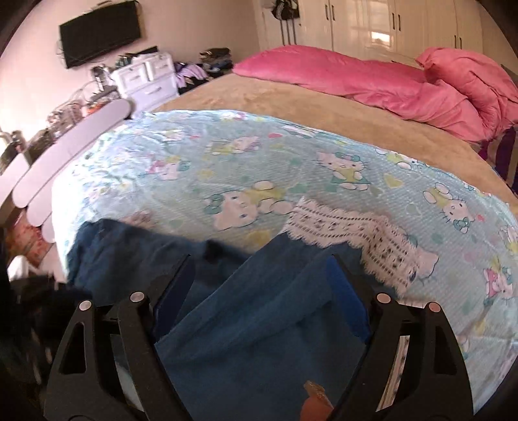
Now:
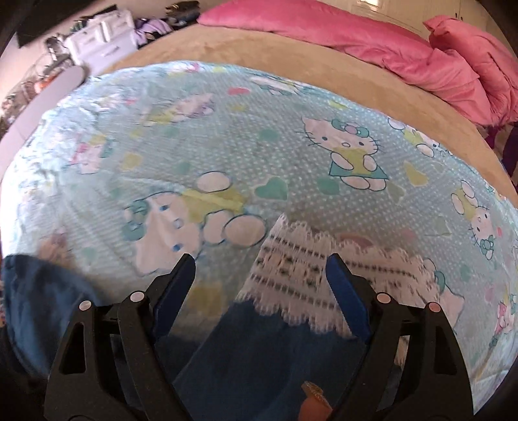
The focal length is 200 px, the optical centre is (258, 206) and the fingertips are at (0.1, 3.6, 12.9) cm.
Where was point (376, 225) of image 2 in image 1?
[359, 207]
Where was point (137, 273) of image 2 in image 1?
[216, 230]
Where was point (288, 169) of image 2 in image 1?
[307, 179]
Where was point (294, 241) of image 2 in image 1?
[309, 208]
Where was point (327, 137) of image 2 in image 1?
[331, 163]
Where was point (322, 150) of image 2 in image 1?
[328, 170]
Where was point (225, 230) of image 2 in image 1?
[271, 207]
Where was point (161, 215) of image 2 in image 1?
[232, 201]
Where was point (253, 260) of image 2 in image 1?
[287, 220]
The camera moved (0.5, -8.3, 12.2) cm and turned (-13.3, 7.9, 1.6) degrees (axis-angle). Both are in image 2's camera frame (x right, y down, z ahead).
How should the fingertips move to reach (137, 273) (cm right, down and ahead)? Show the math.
Match in image 1: (216, 230)
Lens distortion: too large to triangulate
Estimated depth ≈ 13.8 cm
Right of the camera ≈ -10.1 cm
Down from the camera ≈ 5.6 cm
Offset = (right, down, depth) - fingertips = (-10.1, 5.6, 13.8) - (0.1, 3.6, 12.9) = (-10.2, 2.0, 0.9) cm
Between the fingers? no
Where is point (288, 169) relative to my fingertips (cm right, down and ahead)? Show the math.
Match in image 1: (307, 179)
Lens distortion: small
Corrected for the turn = (307, 179) rotated by (13.3, -7.9, -1.6) degrees = (279, 129)
Parallax in y = 129 - 169 = -40 px
Pixels from centre = 129 - 206 = -77 px
Depth = (focal length · move down - pixels from centre · move ahead) / parallax = (200 · (-8.3) - (-77) · 12.2) / (-40) = (-1660 - (-939.4)) / (-40) = -720.6 / (-40) = 18.0 cm
Right of the camera = (x - centre x) · depth / focal length = (288 - 258) · 18.0 / 200 = 2.7 cm
Down from the camera = (y - centre y) · depth / focal length = (169 - 206) · 18.0 / 200 = -3.3 cm
Offset = (right, down, depth) - fingertips = (2.7, -3.3, 18.0) - (0.1, 3.6, 12.9) = (2.6, -6.9, 5.1) cm
Between the fingers? no
